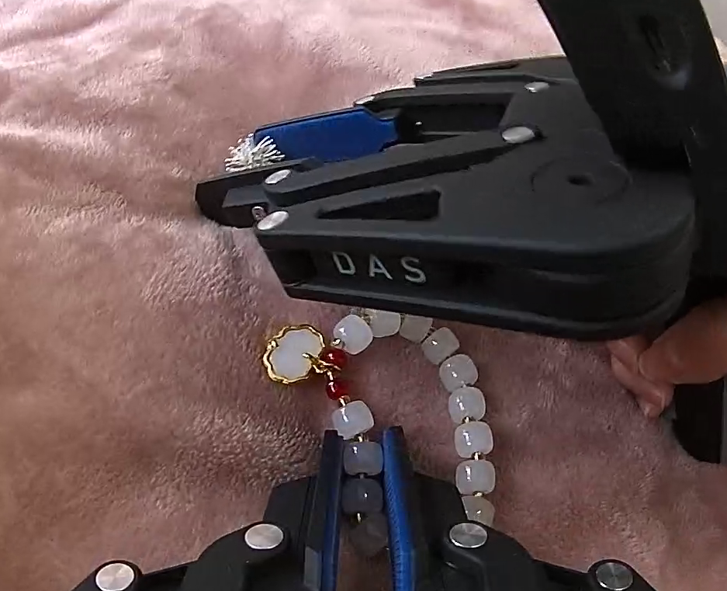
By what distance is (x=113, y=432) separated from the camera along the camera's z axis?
0.097m

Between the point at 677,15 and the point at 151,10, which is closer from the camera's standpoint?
the point at 677,15

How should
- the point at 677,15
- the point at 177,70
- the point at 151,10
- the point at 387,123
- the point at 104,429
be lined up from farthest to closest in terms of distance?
the point at 151,10
the point at 177,70
the point at 387,123
the point at 104,429
the point at 677,15

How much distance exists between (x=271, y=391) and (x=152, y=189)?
78 millimetres

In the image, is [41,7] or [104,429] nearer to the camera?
[104,429]

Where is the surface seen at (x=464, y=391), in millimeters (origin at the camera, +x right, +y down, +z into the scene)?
(28, 26, 127)

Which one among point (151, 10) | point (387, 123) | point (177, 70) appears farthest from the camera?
point (151, 10)

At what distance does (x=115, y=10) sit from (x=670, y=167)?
0.270 m

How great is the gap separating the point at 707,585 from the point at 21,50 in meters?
0.370

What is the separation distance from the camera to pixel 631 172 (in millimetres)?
67

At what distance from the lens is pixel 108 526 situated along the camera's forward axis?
8.4 centimetres

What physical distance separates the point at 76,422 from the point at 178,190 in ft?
0.265

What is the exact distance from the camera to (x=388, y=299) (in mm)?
85

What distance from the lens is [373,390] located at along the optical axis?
12.4 centimetres

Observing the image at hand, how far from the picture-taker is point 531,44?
0.761 ft

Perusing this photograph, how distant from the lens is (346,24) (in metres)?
0.220

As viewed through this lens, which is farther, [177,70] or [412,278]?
[177,70]

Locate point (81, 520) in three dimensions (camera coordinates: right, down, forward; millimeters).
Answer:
(-62, 48, 83)

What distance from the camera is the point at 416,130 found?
0.148 metres

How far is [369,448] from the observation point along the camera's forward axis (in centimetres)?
11.0

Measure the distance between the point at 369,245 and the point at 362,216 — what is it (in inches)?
0.49

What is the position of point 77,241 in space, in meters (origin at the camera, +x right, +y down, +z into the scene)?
(-0.085, -0.017, 0.123)

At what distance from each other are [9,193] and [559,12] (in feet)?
0.532
